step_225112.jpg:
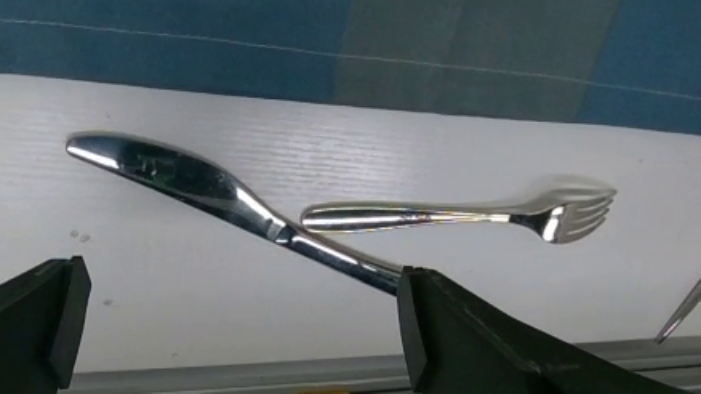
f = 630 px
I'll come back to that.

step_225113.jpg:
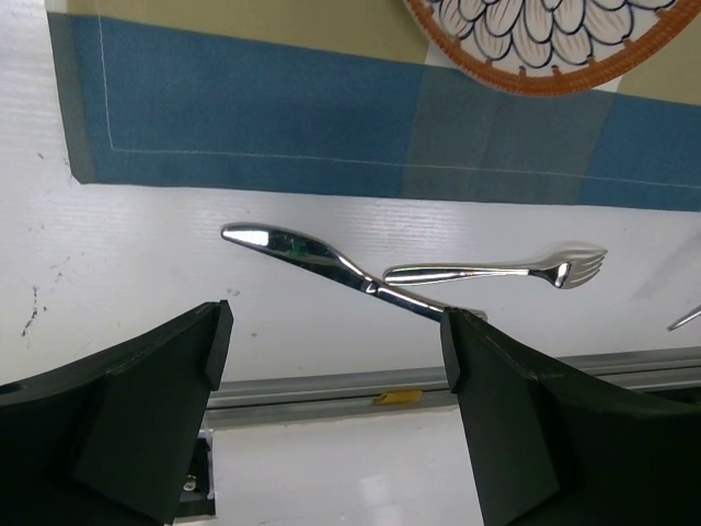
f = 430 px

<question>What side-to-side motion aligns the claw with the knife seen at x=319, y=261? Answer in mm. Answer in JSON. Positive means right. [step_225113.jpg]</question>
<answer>{"right_mm": -16}</answer>
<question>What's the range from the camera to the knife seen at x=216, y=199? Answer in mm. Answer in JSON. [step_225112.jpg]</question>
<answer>{"value_mm": 294}</answer>
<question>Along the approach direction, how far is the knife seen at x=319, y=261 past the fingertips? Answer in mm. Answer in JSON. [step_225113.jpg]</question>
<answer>{"value_mm": 107}</answer>
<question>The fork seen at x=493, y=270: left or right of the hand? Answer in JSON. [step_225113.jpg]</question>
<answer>{"value": "right"}</answer>
